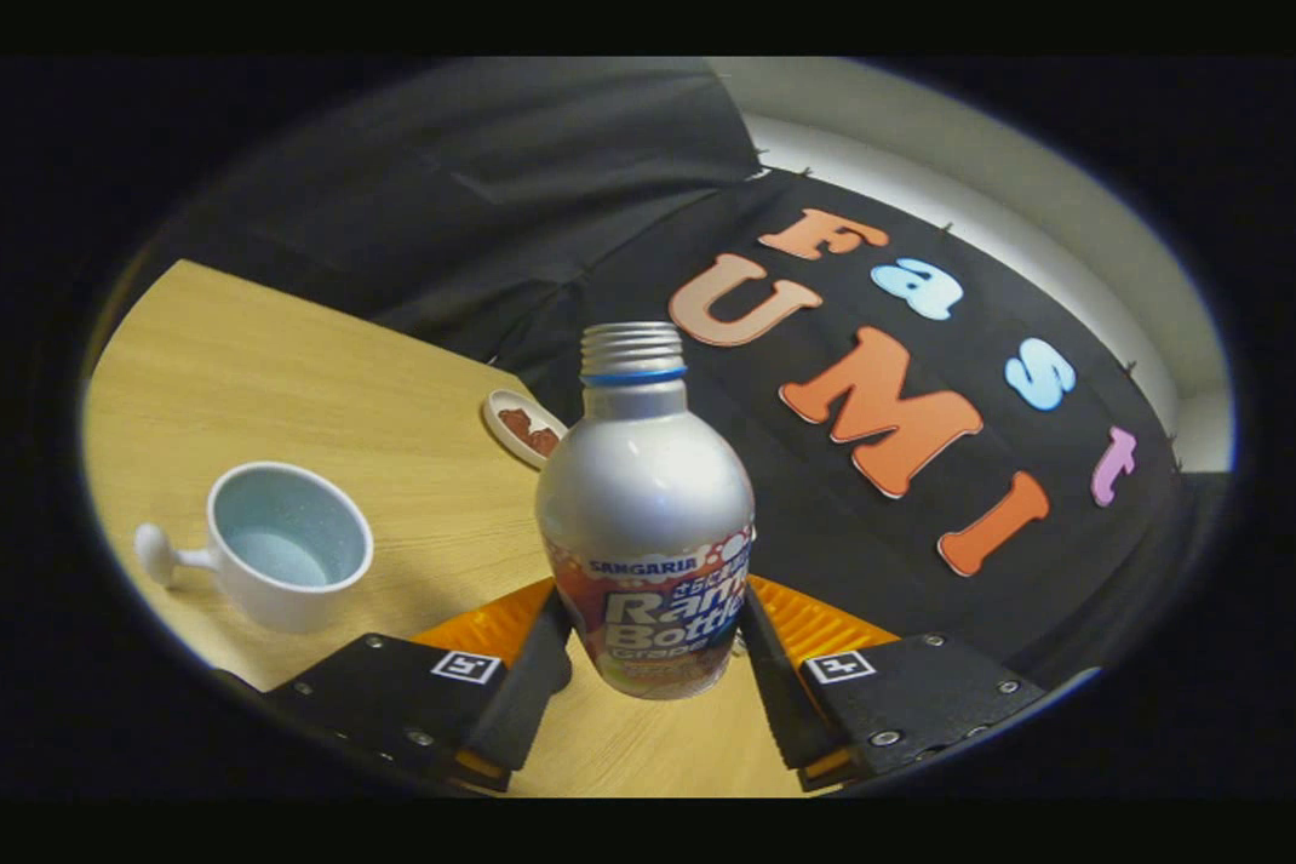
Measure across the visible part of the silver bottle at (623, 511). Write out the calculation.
True size ≈ 5.8 cm
Opposite edges: (537, 511), (753, 511)
Size in the image = 753 - 537 = 216 px
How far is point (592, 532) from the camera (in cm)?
9.4
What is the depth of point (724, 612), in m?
0.111
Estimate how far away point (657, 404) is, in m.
0.100
